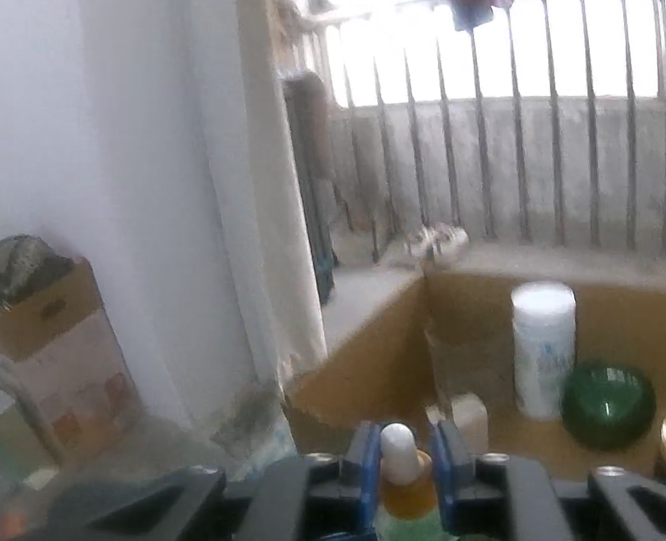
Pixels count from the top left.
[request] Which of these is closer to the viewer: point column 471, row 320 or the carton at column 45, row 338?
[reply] Point column 471, row 320.
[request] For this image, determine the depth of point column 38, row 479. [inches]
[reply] 50.3 inches.
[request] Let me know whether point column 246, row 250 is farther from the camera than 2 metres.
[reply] No.
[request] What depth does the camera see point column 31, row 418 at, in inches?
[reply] 50.2 inches.
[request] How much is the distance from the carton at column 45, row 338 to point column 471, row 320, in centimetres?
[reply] 119.5 centimetres.
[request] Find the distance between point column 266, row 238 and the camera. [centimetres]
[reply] 132.3 centimetres.
